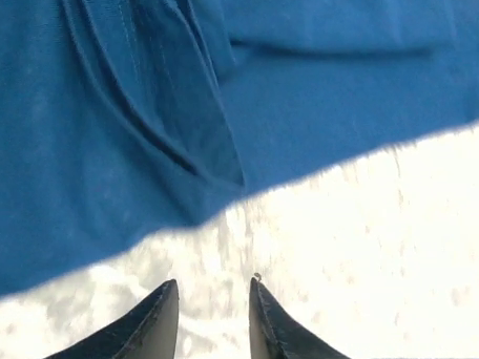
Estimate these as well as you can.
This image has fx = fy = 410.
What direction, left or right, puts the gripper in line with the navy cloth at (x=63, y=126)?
Left.
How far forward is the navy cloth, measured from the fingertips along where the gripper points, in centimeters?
7.2 cm.
